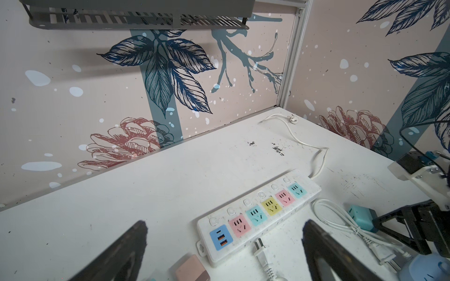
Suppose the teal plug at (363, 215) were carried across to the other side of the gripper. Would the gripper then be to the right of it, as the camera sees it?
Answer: yes
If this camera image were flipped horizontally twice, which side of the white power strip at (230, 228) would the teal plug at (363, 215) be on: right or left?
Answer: right
